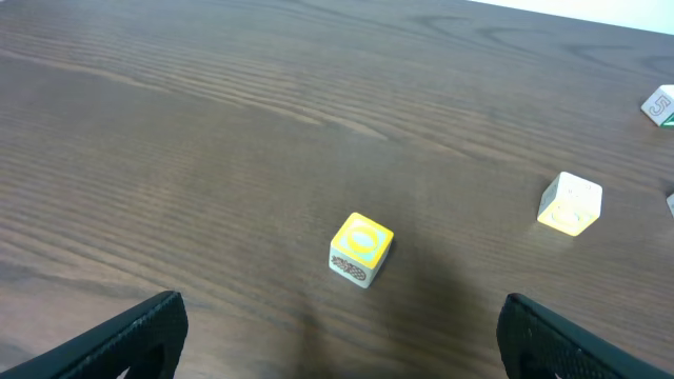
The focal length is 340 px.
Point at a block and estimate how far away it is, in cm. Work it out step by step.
Location: (361, 241)
Opposite edges: (343, 275), (374, 221)
Size in the image = √((374 - 343)² + (275 - 221)²) = 62 px
Physical size ≈ 4.0 cm
Distance = focal length · physical size / size in the image = 340 · 4.0 / 62 = 21.9 cm
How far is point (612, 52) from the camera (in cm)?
44.1
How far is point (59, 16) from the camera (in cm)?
41.3
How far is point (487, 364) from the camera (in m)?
0.20
